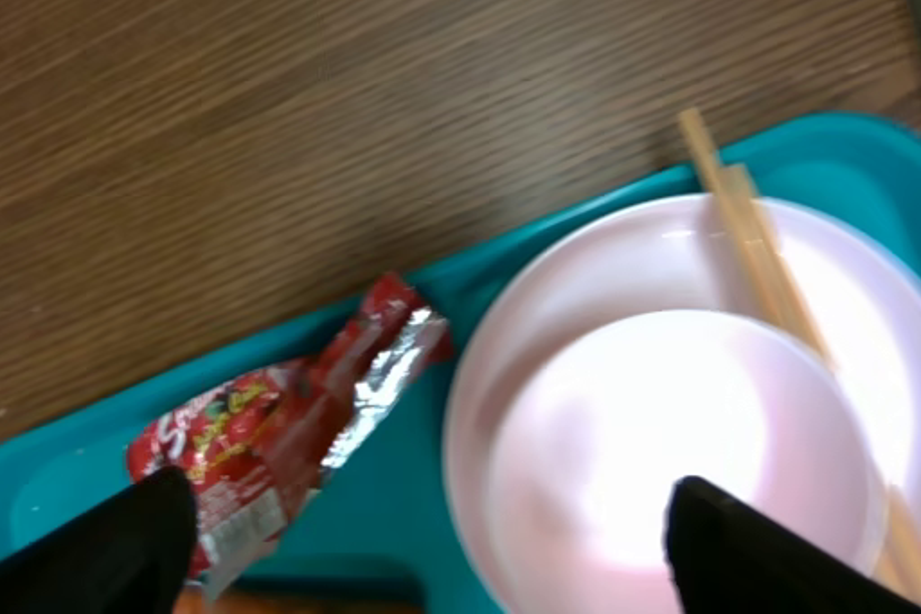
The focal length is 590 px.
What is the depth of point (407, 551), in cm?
24.1
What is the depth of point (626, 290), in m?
0.218
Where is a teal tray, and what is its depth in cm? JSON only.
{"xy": [846, 164], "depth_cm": 21.6}
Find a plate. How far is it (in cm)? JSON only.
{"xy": [644, 261], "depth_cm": 21.3}
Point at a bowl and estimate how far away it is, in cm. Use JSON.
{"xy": [686, 391], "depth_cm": 22.3}
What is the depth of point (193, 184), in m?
0.235
